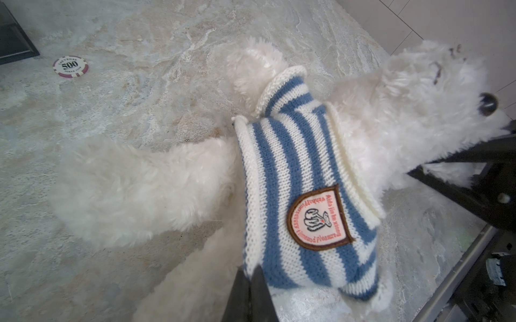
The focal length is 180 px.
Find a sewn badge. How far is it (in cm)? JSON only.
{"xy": [316, 218], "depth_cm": 10.3}
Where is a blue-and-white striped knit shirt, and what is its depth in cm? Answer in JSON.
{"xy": [294, 162], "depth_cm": 11.2}
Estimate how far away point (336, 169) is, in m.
0.113
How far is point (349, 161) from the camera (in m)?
0.113
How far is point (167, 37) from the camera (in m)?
0.333
